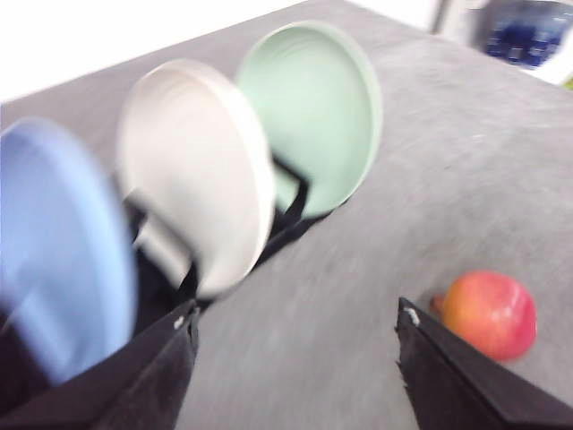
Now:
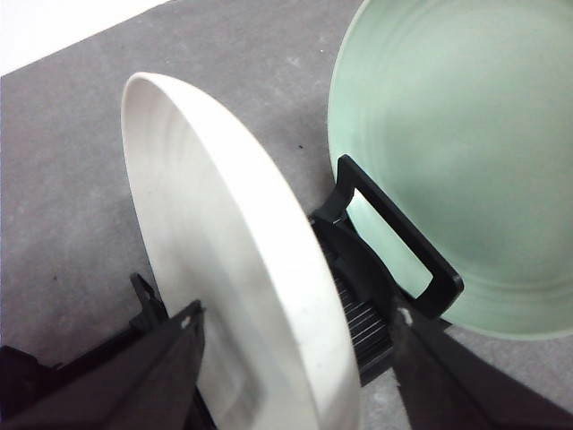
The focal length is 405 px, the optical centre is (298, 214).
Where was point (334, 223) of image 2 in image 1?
hidden
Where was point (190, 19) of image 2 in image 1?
[107, 89]
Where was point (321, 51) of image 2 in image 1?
hidden
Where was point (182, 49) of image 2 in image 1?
[105, 107]
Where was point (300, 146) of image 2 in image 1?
hidden
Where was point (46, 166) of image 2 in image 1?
hidden
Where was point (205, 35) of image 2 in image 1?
[122, 99]
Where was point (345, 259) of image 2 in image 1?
hidden
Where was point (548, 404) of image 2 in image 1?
on the gripper
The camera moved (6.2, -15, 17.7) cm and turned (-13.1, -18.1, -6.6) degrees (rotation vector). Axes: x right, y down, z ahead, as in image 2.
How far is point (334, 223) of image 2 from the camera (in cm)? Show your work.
Same point in image 1: hidden, so can't triangulate
Depth ≈ 28.8 cm
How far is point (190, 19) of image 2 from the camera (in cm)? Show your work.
Same point in image 1: (107, 89)
Lens distortion: small
Corrected for the turn = (107, 89) rotated by (13.1, 18.1, 6.6) degrees = (256, -20)
Parallax in x = 256 - 190 = 66 px
Pixels from centre = 256 - 298 = -42 px
Depth = (focal length · move right - pixels from centre · move ahead) / parallax = (405 · 6.2 - (-42) · 17.7) / 66 = (2511 - (-743.4)) / 66 = 3254.4 / 66 = 49.3 cm
